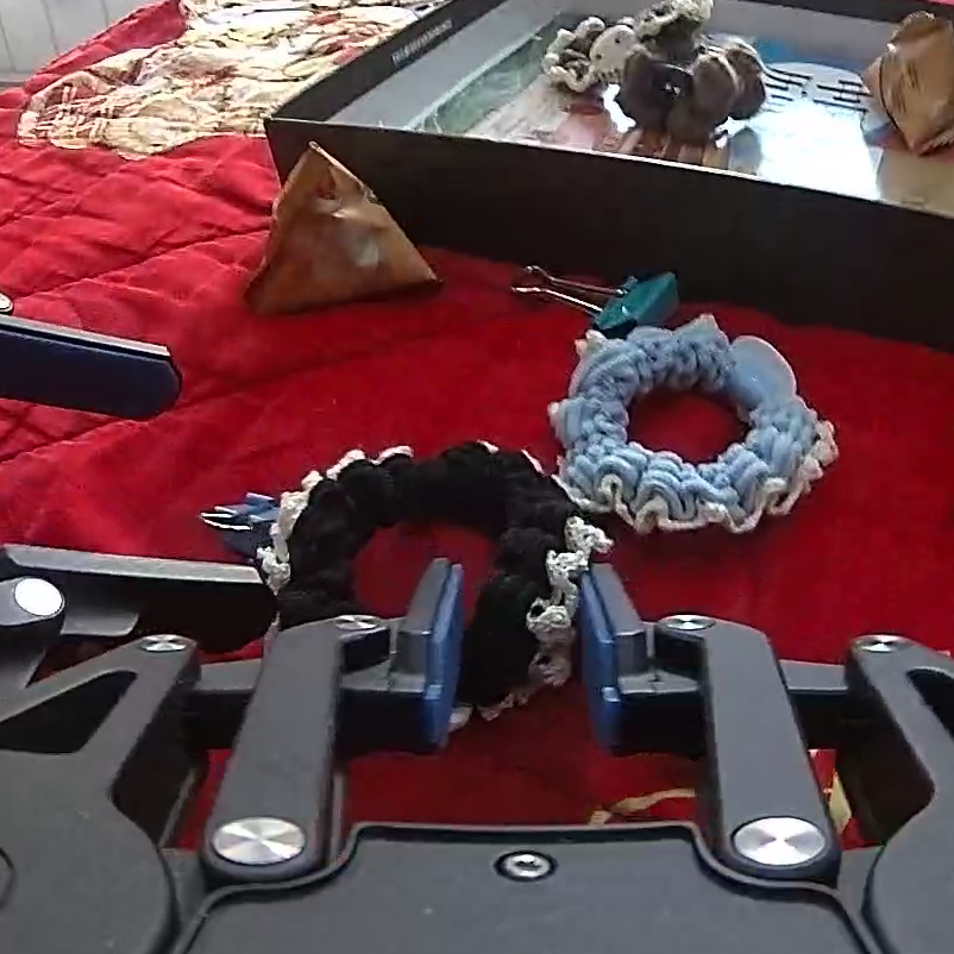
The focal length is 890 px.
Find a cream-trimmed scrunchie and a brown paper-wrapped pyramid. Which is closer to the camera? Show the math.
Cream-trimmed scrunchie: pixel (625, 49), depth ~ 33.7 cm
Brown paper-wrapped pyramid: pixel (339, 239), depth ~ 25.6 cm
Compare the depths: 25.6 < 33.7
Closer: brown paper-wrapped pyramid
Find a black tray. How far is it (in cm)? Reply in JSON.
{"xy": [767, 221], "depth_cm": 23.2}
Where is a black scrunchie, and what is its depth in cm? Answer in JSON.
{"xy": [452, 531], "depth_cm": 16.4}
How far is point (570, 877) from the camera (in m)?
0.053
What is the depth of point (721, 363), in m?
0.215
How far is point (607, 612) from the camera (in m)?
0.111
